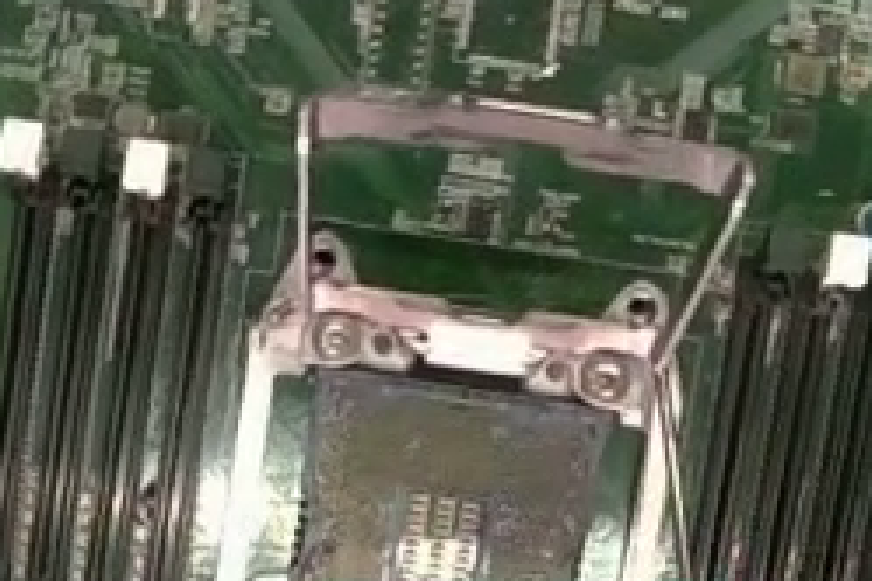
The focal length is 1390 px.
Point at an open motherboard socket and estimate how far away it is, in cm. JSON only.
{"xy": [439, 488], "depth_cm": 24.2}
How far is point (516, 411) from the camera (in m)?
0.241
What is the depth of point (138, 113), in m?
0.239
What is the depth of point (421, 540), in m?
0.243
